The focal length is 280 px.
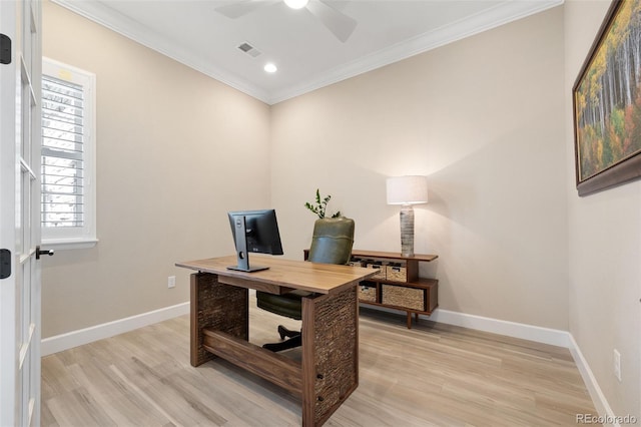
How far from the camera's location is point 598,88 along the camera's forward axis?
153 cm

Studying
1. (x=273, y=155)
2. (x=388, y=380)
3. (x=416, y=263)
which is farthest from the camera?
(x=273, y=155)

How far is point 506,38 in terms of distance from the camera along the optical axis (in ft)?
8.73

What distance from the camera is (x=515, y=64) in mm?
2619

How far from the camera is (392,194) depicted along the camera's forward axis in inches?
113

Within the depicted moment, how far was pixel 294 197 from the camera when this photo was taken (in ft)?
13.8

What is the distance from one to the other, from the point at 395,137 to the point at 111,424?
3378 mm

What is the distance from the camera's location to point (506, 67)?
2.66 metres

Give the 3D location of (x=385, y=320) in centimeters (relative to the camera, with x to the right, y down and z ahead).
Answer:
(71, 117, 308)

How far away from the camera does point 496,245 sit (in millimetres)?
2688

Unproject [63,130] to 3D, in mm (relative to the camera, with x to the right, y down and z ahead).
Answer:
(-2210, -711, 2414)

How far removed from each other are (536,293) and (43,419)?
3.66 metres

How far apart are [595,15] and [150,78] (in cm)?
372

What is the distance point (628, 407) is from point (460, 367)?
994mm

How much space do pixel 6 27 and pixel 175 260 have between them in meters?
2.74

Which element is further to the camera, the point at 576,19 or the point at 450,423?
the point at 576,19

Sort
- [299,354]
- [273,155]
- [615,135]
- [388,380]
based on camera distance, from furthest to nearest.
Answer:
[273,155] → [299,354] → [388,380] → [615,135]

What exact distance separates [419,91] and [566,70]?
1.25 m

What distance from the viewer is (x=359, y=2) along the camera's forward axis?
2.56 metres

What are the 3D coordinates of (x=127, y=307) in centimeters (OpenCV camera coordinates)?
(-193, 94, 281)

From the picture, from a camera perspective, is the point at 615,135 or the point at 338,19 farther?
the point at 338,19

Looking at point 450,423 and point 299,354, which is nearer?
point 450,423

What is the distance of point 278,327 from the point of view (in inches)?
104
